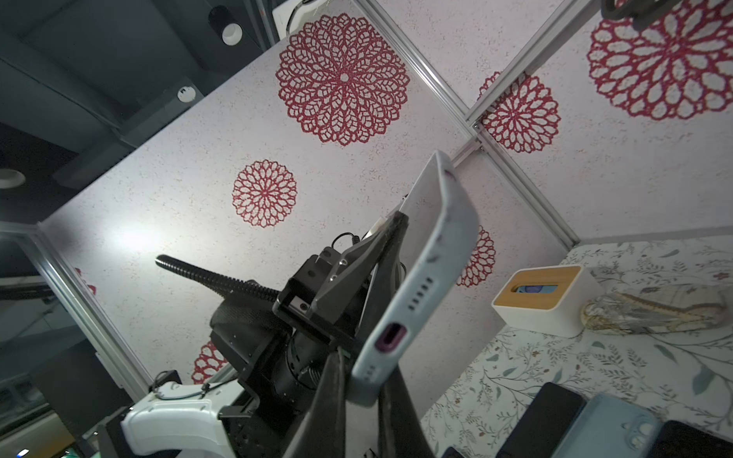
From the camera, how far is the point at (399, 381)?
Answer:
3.1in
Can you tell how far the point at (233, 108) is from the camera?
Answer:
27.7in
Next: depth of the point at (551, 207) minus depth of the point at (194, 408).
Answer:
17.0in
